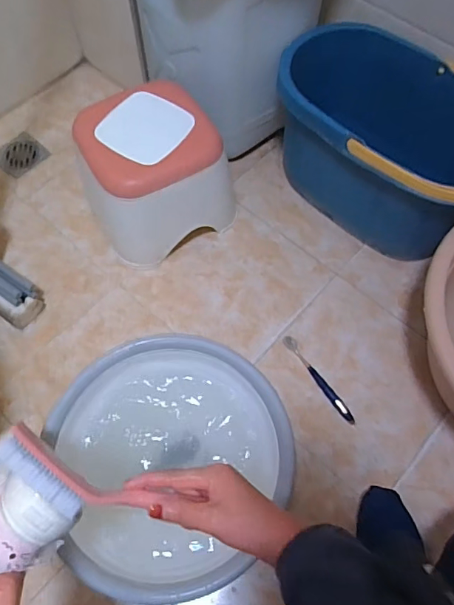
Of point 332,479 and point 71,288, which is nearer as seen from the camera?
point 332,479

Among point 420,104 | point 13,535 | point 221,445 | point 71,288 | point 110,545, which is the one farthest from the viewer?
point 71,288

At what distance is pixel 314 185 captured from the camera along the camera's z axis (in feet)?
3.008

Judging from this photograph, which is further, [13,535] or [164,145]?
[164,145]

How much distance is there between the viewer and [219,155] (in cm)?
79.4

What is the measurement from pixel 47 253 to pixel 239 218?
1.256 ft

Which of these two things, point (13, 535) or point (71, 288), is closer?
point (13, 535)

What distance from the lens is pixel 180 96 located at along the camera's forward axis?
2.675 feet

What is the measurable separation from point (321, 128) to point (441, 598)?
65.0cm

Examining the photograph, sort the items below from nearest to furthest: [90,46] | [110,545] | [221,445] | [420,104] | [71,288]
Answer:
[110,545]
[221,445]
[420,104]
[71,288]
[90,46]

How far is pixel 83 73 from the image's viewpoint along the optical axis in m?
1.128

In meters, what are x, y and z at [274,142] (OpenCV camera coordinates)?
(0.105, -0.350, 1.023)

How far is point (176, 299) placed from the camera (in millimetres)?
874

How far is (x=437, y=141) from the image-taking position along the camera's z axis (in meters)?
0.777

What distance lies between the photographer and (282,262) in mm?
902

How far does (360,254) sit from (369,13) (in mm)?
436

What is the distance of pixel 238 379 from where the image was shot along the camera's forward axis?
70.1cm

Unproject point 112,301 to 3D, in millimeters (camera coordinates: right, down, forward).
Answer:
(-212, -1, 871)

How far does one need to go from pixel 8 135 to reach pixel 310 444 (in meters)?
0.907

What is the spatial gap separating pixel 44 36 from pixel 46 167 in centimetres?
29.0

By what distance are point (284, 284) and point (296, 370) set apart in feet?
0.555

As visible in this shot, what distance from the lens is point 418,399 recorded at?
78.2 centimetres

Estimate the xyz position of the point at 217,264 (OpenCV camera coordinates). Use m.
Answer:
(-0.019, -0.074, 0.902)
